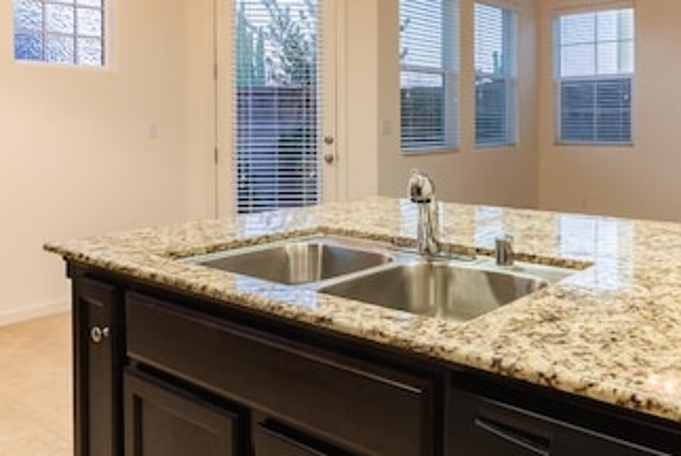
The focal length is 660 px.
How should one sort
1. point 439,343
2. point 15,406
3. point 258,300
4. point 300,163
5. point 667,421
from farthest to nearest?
point 300,163, point 15,406, point 258,300, point 439,343, point 667,421

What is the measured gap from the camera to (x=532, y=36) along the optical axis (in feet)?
22.2

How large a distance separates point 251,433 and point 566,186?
6238 mm

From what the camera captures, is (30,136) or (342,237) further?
(30,136)

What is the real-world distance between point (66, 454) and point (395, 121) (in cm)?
326

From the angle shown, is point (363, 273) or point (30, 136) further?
point (30, 136)

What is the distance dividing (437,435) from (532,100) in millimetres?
6445

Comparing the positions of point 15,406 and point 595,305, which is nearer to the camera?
point 595,305

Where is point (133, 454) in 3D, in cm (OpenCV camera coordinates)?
(-44, 48, 156)

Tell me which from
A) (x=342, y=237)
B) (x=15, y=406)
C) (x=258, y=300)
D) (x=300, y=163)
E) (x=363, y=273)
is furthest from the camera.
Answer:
(x=300, y=163)

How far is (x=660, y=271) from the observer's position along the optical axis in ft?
4.23

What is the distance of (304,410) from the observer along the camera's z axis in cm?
116

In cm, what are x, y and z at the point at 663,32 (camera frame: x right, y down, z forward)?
(311, -187, 595)

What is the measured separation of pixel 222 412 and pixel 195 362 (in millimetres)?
112

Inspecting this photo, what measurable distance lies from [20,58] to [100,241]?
2.88 metres

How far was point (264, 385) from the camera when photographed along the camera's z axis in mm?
1220

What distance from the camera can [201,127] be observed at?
16.3ft

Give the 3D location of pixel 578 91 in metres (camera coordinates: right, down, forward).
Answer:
(2.54, -1.44, 6.73)

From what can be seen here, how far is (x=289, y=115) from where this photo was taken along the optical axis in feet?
16.2

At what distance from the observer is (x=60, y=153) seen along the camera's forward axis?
432 cm

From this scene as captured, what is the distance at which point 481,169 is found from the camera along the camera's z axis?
620 centimetres

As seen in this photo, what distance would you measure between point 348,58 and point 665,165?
3409 millimetres

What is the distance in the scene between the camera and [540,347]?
2.89 ft
